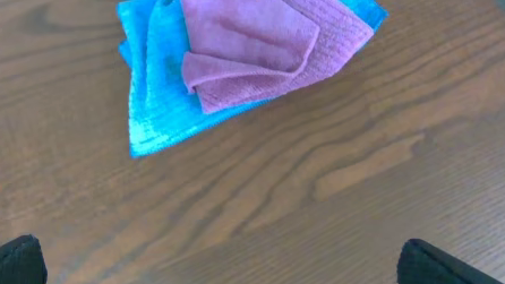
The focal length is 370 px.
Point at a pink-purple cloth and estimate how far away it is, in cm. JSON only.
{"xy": [276, 33], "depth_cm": 31.9}
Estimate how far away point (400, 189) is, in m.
0.321
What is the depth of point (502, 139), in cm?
33.6
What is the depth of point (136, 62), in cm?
33.0
